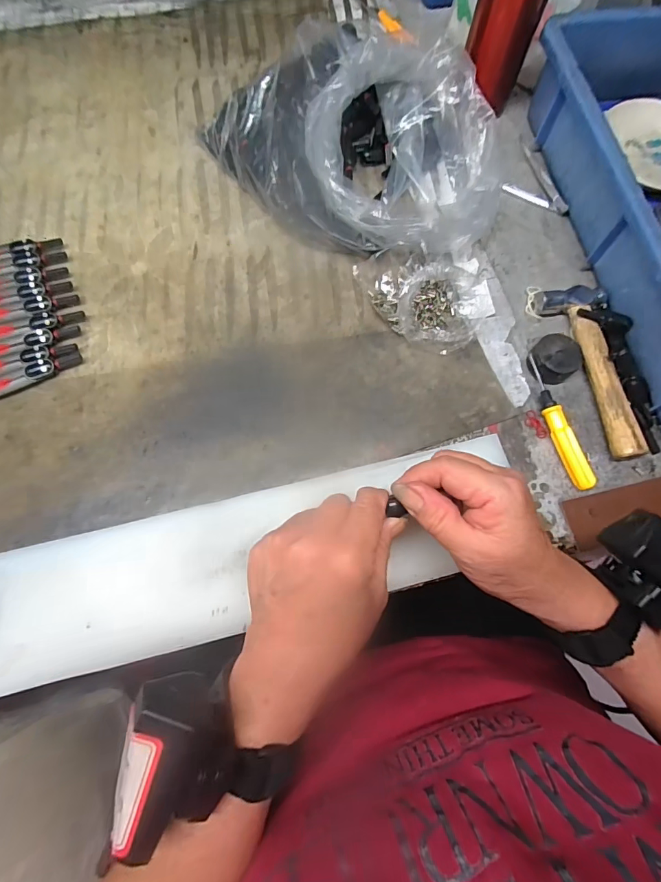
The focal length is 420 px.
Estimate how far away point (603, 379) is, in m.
0.348
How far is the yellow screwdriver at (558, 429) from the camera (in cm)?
34.8
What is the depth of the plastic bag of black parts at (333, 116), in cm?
38.3
